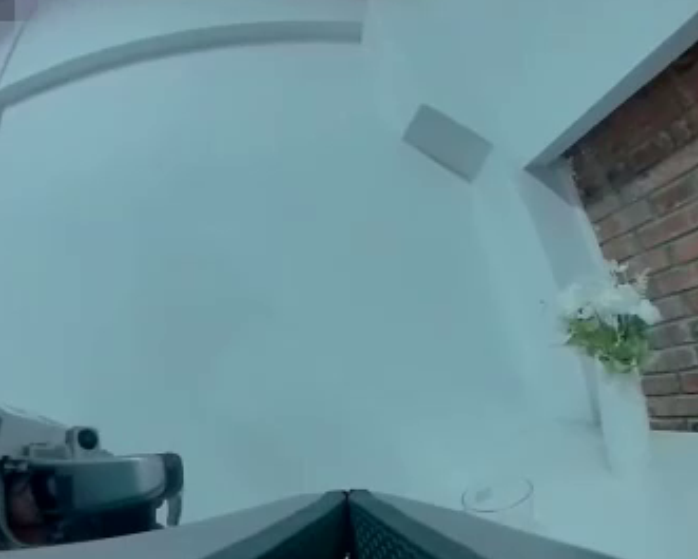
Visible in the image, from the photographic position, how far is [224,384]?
581 mm

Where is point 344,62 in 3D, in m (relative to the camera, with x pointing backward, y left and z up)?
(-0.956, 0.014, 0.709)

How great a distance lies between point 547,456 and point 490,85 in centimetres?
93.0

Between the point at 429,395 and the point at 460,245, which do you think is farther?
the point at 460,245

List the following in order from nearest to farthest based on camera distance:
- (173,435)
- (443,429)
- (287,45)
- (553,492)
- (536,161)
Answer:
(553,492) < (173,435) < (443,429) < (536,161) < (287,45)

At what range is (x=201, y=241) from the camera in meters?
0.67

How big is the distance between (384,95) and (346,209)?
16.95 inches

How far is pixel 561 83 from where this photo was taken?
584 mm

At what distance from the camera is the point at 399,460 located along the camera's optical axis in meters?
0.60

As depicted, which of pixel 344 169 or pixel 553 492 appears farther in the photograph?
pixel 344 169

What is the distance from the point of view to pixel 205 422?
1.802ft

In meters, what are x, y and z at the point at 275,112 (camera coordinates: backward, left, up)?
(-0.826, 0.199, 0.458)

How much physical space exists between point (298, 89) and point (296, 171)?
1.004 feet

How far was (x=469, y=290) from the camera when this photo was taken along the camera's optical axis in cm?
76.3

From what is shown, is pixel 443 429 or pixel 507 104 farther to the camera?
pixel 507 104

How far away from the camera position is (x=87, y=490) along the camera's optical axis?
12.0 cm

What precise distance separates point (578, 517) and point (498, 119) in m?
0.91

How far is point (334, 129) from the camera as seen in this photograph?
0.84 m

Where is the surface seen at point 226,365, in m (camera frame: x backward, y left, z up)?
(-0.594, 0.245, -0.168)

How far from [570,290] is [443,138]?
1.813 feet

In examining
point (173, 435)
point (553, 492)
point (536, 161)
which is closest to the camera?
point (553, 492)

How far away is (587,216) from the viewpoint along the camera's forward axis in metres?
0.72

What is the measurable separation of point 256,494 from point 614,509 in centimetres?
61.5
